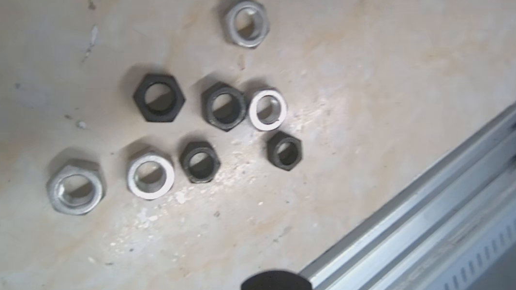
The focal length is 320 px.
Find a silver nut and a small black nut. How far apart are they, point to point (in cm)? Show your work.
Silver nut: at (247, 9), depth ≈ 18.2 cm
Small black nut: at (283, 142), depth ≈ 19.9 cm
Difference across the image ≈ 7.4 cm
Depth difference = 19.9 − 18.2 = 1.7 cm
Straight-line distance = √(difference across the image² + depth difference²) = √(7.4² + 1.7²) = 7.6 cm
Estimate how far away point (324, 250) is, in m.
0.243
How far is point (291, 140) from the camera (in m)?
0.201
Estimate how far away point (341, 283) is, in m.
0.254
